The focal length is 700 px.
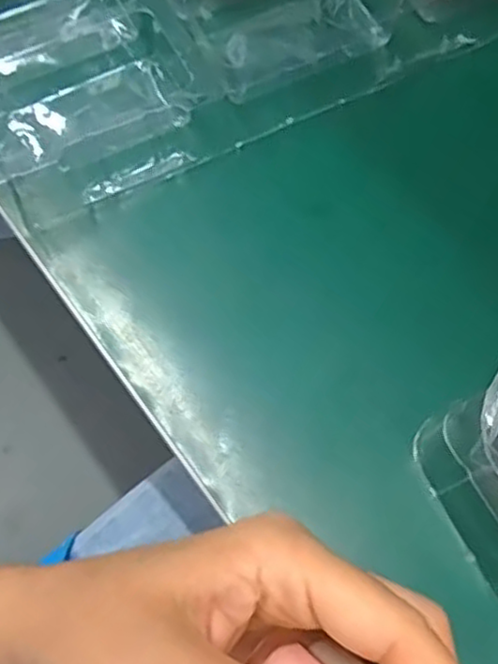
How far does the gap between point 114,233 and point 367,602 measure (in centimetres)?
17.3

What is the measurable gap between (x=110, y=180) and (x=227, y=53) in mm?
79

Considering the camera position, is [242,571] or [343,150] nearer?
[242,571]

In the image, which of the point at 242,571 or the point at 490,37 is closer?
the point at 242,571

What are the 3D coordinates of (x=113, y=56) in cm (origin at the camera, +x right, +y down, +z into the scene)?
(-5.9, -11.9, 30.8)

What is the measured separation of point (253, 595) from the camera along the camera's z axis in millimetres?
182

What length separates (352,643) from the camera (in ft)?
0.579

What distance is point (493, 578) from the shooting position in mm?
229

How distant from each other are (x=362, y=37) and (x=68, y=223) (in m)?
0.154

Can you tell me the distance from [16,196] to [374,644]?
8.04 inches

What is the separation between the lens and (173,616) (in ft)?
0.568

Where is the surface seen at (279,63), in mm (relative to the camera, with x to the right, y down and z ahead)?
(14, -117, 308)

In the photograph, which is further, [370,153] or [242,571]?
[370,153]

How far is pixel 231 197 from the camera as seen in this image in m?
0.289

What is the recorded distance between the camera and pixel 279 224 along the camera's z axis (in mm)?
287

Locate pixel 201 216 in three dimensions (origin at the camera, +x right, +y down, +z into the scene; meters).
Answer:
(-0.019, -0.047, 0.287)

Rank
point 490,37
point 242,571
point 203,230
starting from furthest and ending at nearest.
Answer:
point 490,37 → point 203,230 → point 242,571

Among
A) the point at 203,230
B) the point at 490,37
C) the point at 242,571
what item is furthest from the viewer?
the point at 490,37

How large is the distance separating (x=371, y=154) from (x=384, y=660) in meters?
0.201

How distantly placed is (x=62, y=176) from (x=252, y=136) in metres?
0.079

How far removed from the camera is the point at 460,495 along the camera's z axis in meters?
0.236

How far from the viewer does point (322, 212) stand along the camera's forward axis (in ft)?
0.952

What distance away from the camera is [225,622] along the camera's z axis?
0.597 feet
